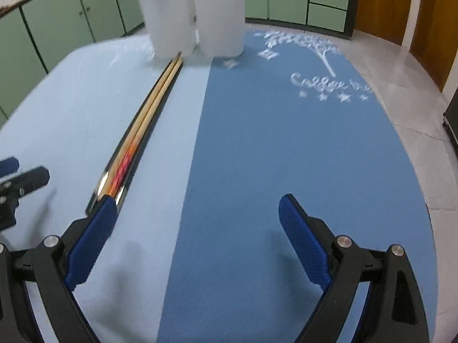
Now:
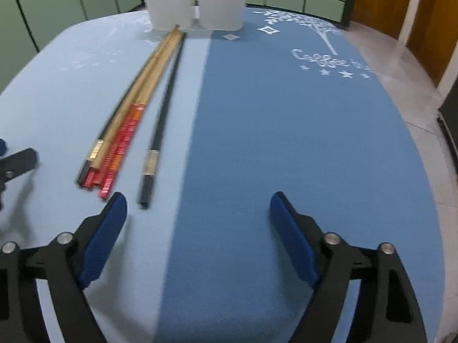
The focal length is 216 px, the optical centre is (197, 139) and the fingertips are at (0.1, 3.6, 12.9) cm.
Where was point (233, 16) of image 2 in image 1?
[234, 40]
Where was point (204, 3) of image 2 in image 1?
[203, 30]
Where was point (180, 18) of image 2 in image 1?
[181, 45]
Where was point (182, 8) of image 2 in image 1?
[183, 35]
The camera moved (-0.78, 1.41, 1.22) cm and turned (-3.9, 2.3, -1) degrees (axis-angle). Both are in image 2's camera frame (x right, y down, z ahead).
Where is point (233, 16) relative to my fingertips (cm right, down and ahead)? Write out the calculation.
Match in image 1: (234, 40)
Lens distortion: too large to triangulate
Estimated depth ≈ 26.0 cm
Right of the camera ≈ 5.0 cm
Down from the camera ≈ -17.0 cm
From the fingertips = (right, down, depth) - fingertips = (5.0, -17.0, 26.0) - (0.1, 3.6, 12.9) = (4.9, -20.6, 13.1) cm
If I closed now, would that point be between the fingertips? no
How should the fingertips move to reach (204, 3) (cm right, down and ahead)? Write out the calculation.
Match in image 1: (203, 30)
Lens distortion: too large to triangulate
Estimated depth ≈ 25.2 cm
Right of the camera ≈ 0.8 cm
Down from the camera ≈ -18.6 cm
From the fingertips = (right, down, depth) - fingertips = (0.8, -18.6, 25.2) - (0.1, 3.6, 12.9) = (0.7, -22.2, 12.3) cm
If I closed now, would that point be between the fingertips? no
